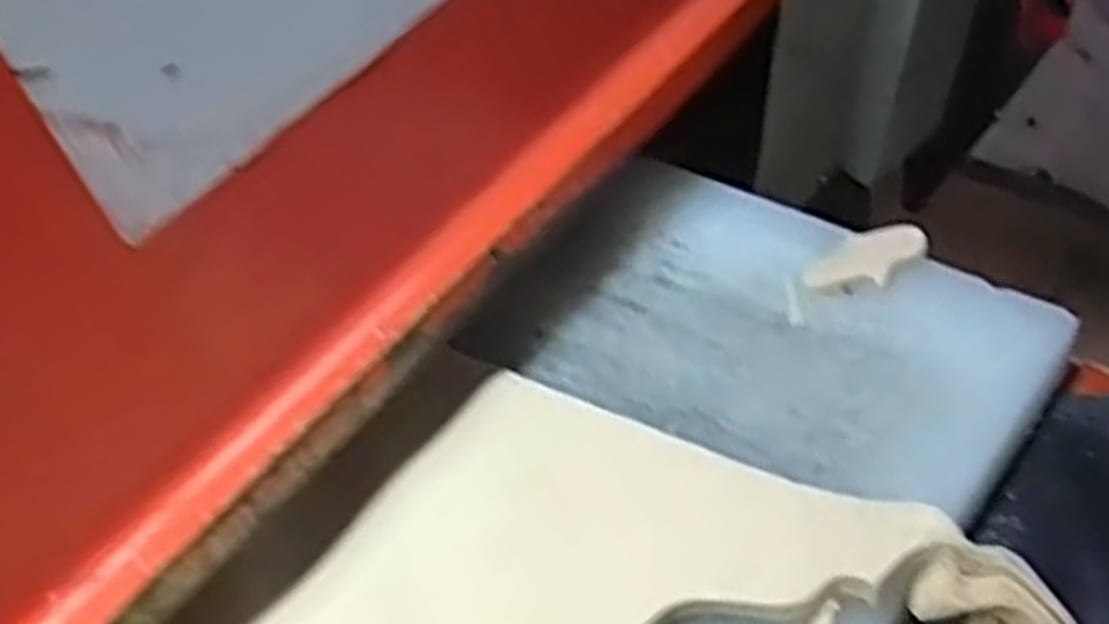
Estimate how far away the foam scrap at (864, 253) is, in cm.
65.4
